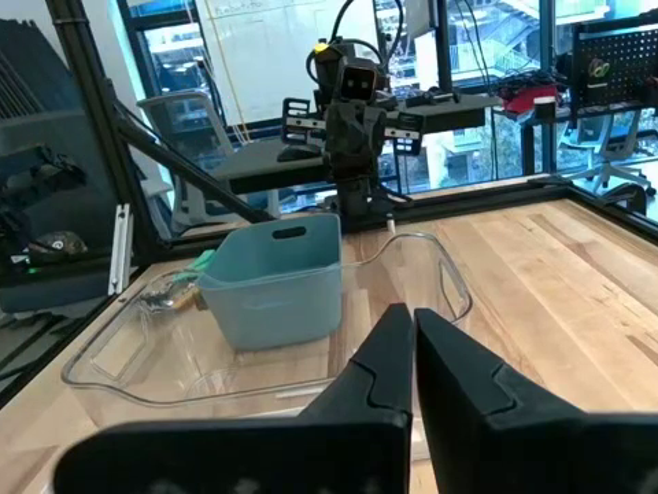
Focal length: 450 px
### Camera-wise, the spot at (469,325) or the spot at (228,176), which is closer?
spot at (469,325)

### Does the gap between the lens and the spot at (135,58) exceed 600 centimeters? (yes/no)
no

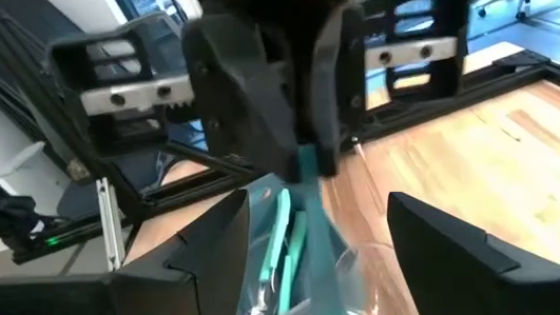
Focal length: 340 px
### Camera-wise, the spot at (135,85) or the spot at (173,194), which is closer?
spot at (135,85)

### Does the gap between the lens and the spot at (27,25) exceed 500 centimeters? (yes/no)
no

